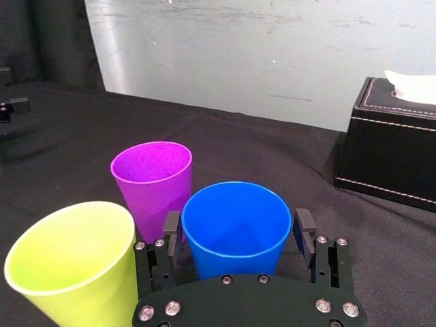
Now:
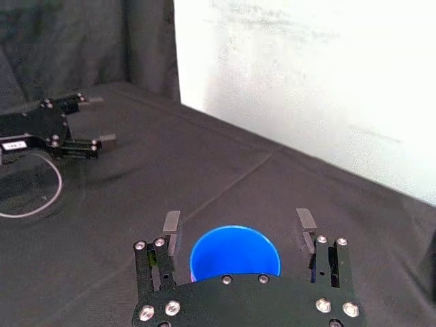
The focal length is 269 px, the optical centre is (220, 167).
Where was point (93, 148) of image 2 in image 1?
[2, 109]
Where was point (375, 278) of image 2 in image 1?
[290, 180]
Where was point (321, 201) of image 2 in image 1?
[243, 139]
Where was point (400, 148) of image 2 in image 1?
[310, 105]
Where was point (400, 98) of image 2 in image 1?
[302, 61]
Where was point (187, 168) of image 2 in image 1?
[115, 135]
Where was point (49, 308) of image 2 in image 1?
out of view
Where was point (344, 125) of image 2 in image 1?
[262, 94]
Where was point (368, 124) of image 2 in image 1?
[282, 89]
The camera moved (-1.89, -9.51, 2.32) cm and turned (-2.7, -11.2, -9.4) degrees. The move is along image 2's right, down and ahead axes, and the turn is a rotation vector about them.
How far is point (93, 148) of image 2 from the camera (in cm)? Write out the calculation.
Match in image 1: (2, 109)
Lens distortion: small
Without the rotation = (2, 109) rotated by (2.7, 11.2, 9.4) degrees = (87, 76)
Shift in y = 76 − 148 = -72 px
Pixels from centre = 76 − 167 = -91 px
Depth = (focal length × move down − pixels from centre × move ahead) / shift = (269 × (-9.51) − (-91) × 2.32) / (-72) = (-2558.19 − (-211.12)) / (-72) = -2347.07 / (-72) = 32.6 cm
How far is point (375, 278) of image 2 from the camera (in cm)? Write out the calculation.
Match in image 1: (290, 180)
Lens distortion: small
Without the rotation = (290, 180) rotated by (2.7, 11.2, 9.4) degrees = (347, 184)
Shift in y = 184 − 278 = -94 px
Pixels from centre = 184 − 167 = 17 px
Depth = (focal length × move down − pixels from centre × move ahead) / shift = (269 × (-9.51) − 17 × 2.32) / (-94) = (-2558.19 − 39.44) / (-94) = -2597.63 / (-94) = 27.6 cm
